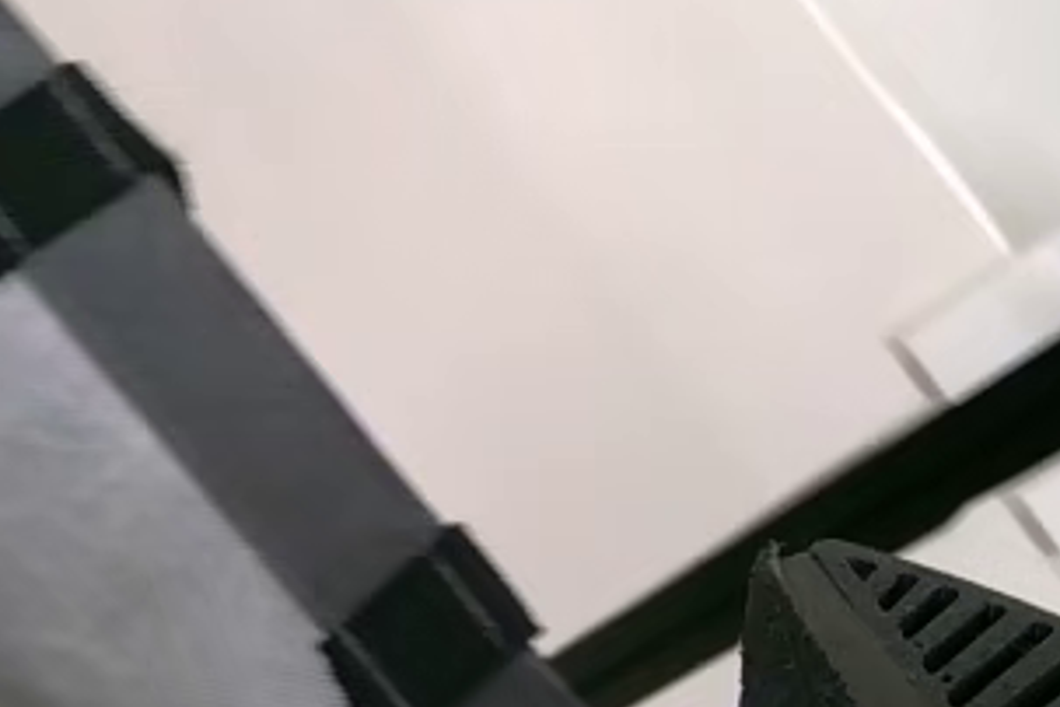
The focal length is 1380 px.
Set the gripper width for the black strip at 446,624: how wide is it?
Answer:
A grasp on the black strip at 446,624 requires a jaw opening of about 2.6 cm.
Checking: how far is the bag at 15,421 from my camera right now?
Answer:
The estimated depth of the bag at 15,421 from the camera is 26.3 cm.
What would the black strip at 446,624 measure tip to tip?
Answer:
The longest visible dimension of the black strip at 446,624 is 3.7 cm.
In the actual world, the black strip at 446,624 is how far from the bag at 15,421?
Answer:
The segment joining the black strip at 446,624 and the bag at 15,421 has a length of 9.1 cm.
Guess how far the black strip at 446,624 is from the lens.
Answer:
From the lens, the black strip at 446,624 is about 24.5 cm away.
